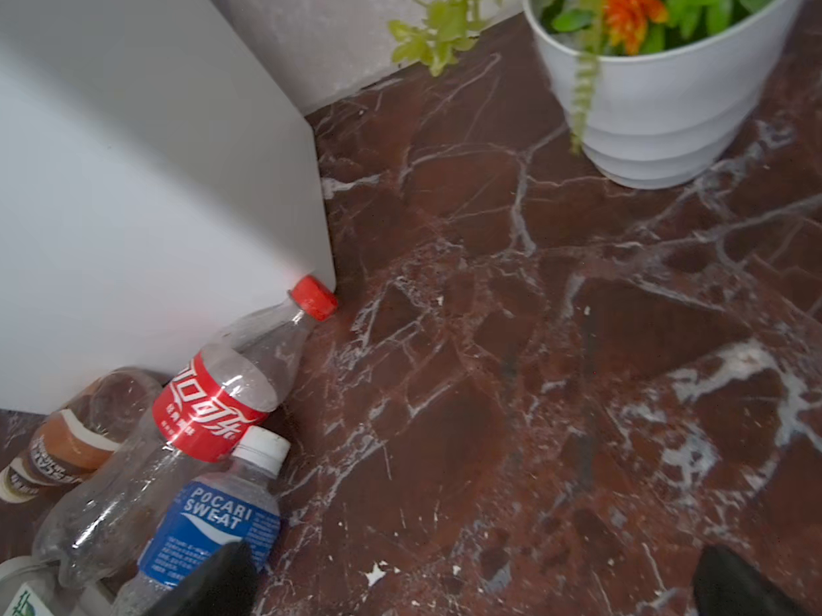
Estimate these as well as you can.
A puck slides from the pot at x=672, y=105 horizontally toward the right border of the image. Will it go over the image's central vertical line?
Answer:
no
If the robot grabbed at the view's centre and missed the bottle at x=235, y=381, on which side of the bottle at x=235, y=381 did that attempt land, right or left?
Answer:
right
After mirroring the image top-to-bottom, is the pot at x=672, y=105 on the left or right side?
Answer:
right
